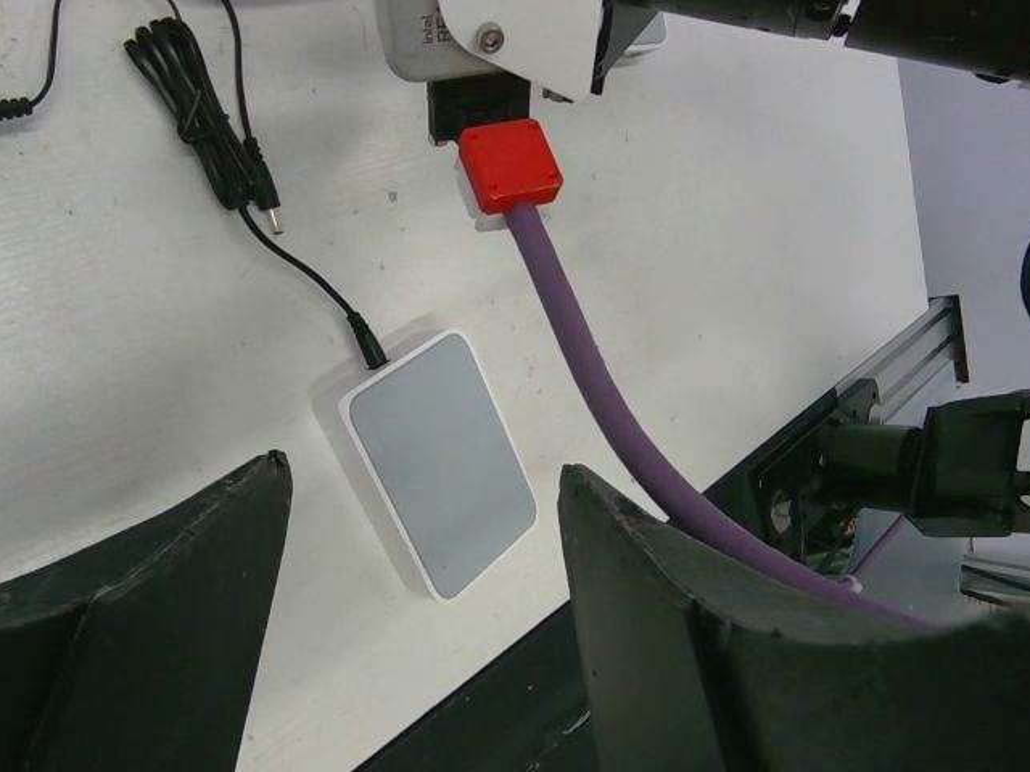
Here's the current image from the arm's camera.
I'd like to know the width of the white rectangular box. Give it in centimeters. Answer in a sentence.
My estimate is 7.0 cm.
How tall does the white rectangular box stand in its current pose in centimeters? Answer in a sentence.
Its top is 2.1 cm up.
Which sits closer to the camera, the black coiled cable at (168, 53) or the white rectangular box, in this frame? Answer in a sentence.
The black coiled cable is in front.
